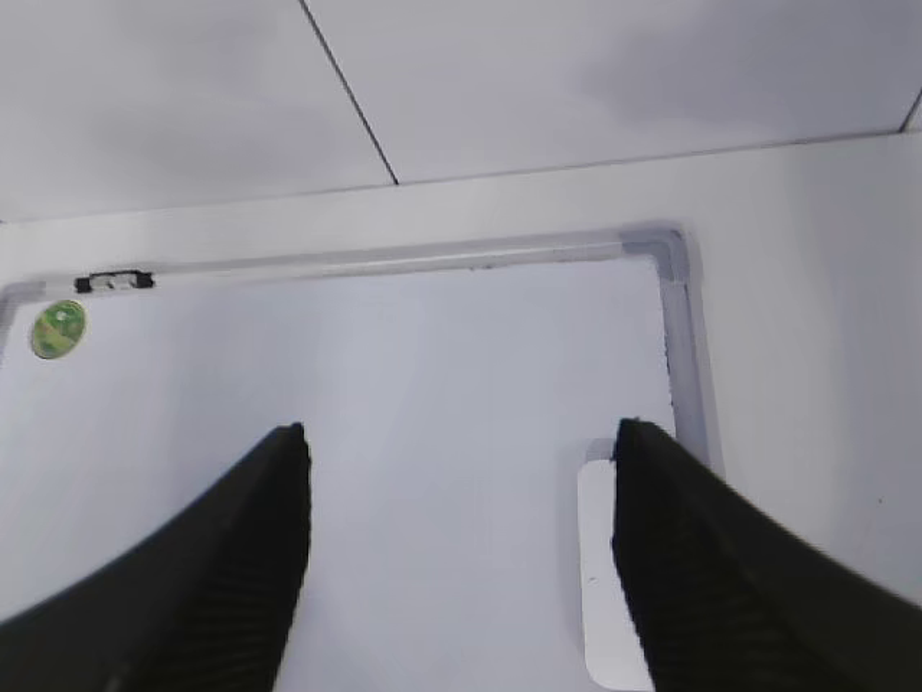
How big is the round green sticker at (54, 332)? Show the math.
Physical size ~ 5.5 cm
Edge pixels: (35, 352), (81, 306)
Size in the image = sqrt((81 - 35)**2 + (352 - 306)**2) = 65 px
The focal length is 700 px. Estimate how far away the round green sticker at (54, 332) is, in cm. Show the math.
Distance = focal length * physical size / size in the image = 700 * 5.5 / 65 = 59.2 cm
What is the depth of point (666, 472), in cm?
9.9
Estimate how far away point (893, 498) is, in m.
0.443
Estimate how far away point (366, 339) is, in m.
0.558
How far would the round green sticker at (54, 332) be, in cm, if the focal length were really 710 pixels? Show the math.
Distance = focal length * physical size / size in the image = 710 * 5.5 / 65 = 60.1 cm
